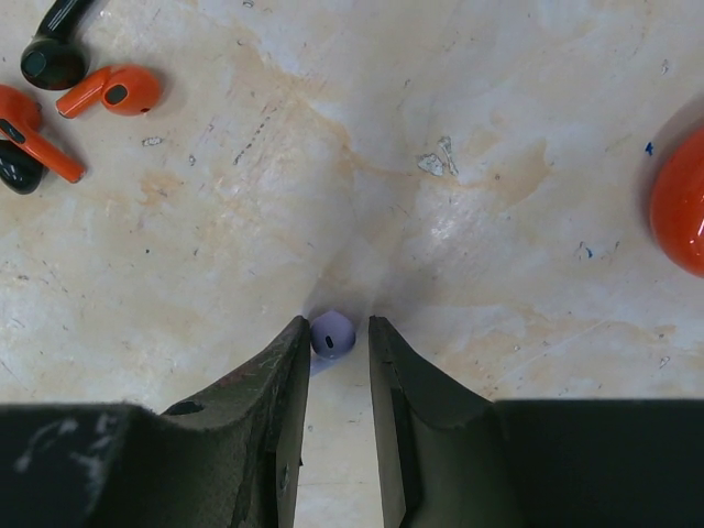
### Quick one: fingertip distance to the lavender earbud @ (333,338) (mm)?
5 mm

